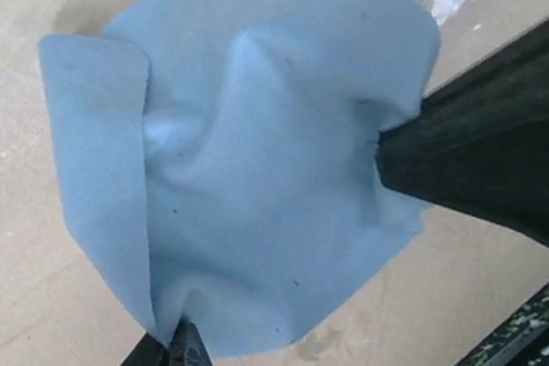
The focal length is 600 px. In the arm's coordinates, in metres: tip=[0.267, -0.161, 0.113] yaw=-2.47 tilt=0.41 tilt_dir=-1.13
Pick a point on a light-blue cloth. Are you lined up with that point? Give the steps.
Light-blue cloth: pixel (220, 117)
Spot straight below the gripper: (157, 197)
Gap right in the picture ≈ 0.012 m
Gap up in the picture ≈ 0.052 m
Picture right, in the arm's axes = (cos(yaw), sin(yaw)) = (cos(-2.47), sin(-2.47)) = (-0.783, -0.622)
Picture up, in the arm's axes = (-sin(yaw), cos(yaw)) = (0.622, -0.783)
Move = gap right * picture right + gap up * picture up = 0.012 * (-0.783, -0.622) + 0.052 * (0.622, -0.783) = (0.023, -0.048) m
Target = tip + move = (0.267, -0.161) + (0.023, -0.048) = (0.290, -0.209) m
Distance to move = sqrt(0.023^2 + (-0.048)^2) = 0.053 m
Lined up (within 0.02 m)? 0.053 >= 0.02, so no
